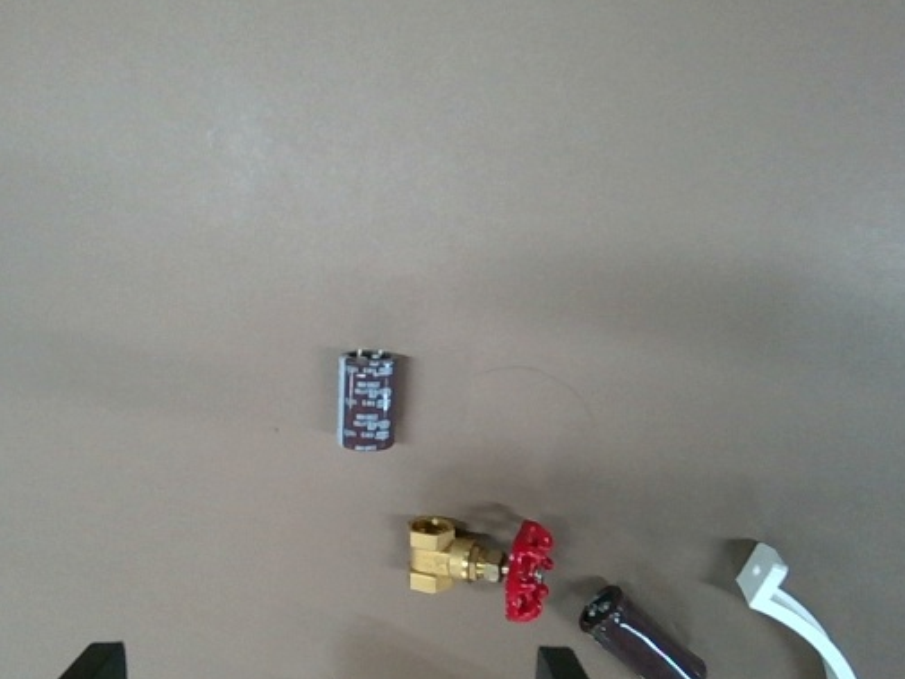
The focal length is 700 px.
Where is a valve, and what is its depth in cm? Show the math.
Pixel: (447, 556)
Edges: (411, 566), (543, 571)
Size in pixels = √((543 − 411)² + (571 − 566)²) = 132 px
Physical size ≈ 6.9 cm
Depth = focal length × physical size / size in pixels = 700 × 6.9 / 132 = 36.6 cm
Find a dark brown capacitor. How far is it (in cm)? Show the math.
Pixel: (613, 618)
Edges: (627, 666), (660, 628)
Size in pixels = √((660 − 627)² + (666 − 628)²) = 50 px
Physical size ≈ 2.5 cm
Depth = focal length × physical size / size in pixels = 700 × 2.5 / 50 = 35.0 cm
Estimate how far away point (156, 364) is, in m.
0.385
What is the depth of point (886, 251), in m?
0.306
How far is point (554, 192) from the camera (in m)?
0.325
